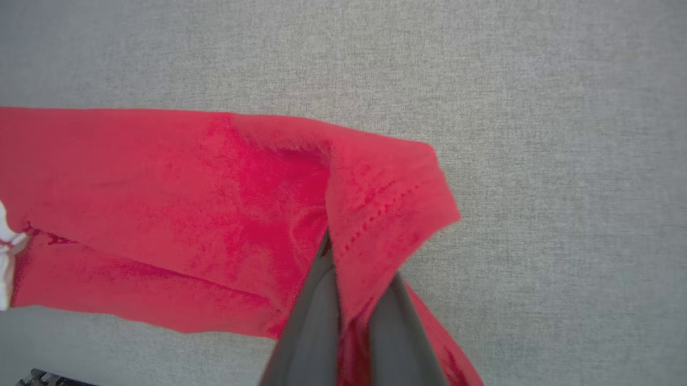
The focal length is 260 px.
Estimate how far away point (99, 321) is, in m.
0.18
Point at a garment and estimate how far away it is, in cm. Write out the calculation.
Position in the image: (161, 188)
Endpoints: (193, 332), (240, 114)
Apparent span = √((240 − 193)² + (332 − 114)²) = 223 px
Physical span ≈ 13.8 cm
Depth = focal length × physical span ÷ apparent span = 260 × 13.8 ÷ 223 = 16.1 cm
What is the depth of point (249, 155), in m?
0.16
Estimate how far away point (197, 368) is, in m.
0.17
